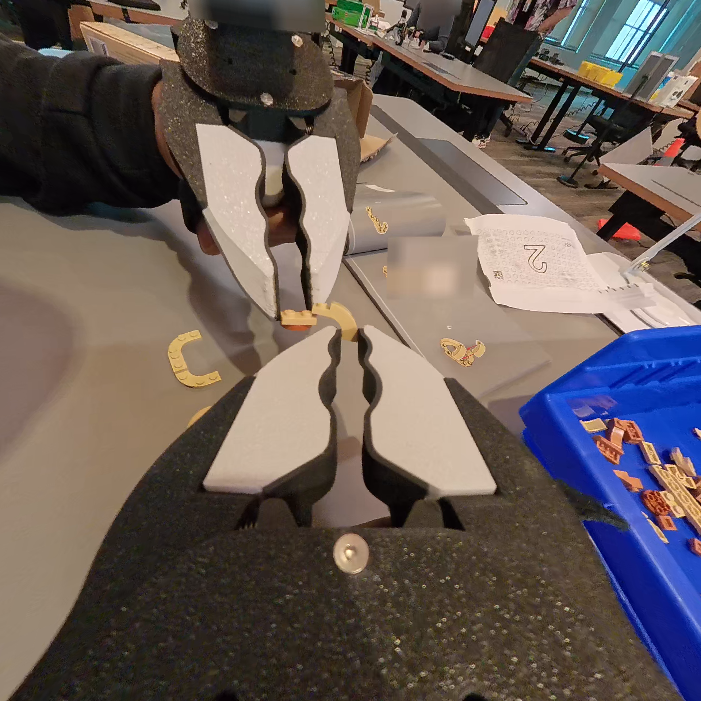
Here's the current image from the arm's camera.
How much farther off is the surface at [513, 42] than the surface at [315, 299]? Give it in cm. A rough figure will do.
217 cm.
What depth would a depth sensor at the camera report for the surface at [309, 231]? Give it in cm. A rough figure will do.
14 cm.
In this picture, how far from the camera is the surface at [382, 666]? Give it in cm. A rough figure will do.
4 cm.
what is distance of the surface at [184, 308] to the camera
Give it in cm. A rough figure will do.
23 cm.
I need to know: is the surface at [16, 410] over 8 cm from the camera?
Yep.
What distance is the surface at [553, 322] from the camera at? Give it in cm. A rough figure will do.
31 cm.
